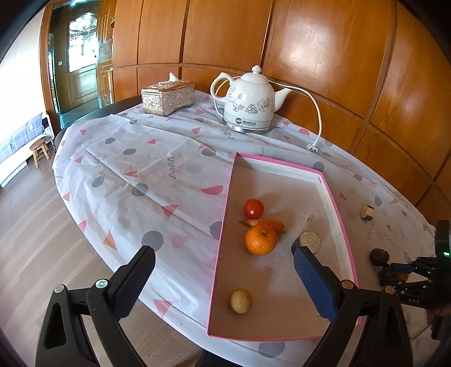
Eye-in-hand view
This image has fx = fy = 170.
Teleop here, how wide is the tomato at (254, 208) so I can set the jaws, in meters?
0.029 meters
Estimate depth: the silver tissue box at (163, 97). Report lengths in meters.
Around 0.461 meters.
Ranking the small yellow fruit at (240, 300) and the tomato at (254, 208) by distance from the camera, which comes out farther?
It would be the tomato.
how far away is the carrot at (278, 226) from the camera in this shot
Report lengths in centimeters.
Around 22.4 centimeters.
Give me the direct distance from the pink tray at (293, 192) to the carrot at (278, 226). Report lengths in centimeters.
It comes to 11.2 centimeters.
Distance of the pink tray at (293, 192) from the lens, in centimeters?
Roughly 30.8 centimeters from the viewpoint.
